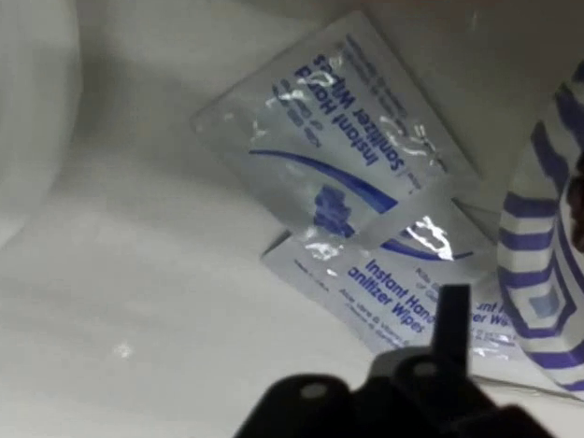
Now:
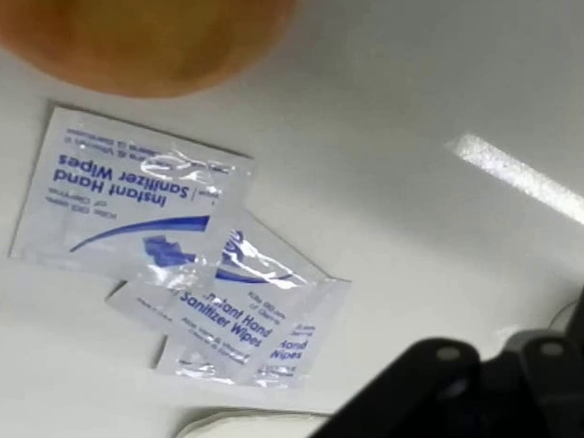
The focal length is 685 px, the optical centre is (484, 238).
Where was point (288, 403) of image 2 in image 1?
[512, 375]
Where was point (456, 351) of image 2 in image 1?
on the gripper
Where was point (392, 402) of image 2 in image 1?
on the gripper
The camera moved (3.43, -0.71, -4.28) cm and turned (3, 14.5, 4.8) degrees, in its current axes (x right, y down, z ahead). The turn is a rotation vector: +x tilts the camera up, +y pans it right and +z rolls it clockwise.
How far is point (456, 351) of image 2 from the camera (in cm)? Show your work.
Same point in image 1: it moves with the camera, so can't triangulate
Depth by eye: about 12.4 cm
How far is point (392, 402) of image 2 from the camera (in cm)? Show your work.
Same point in image 1: it moves with the camera, so can't triangulate
Depth by eye: about 11.0 cm
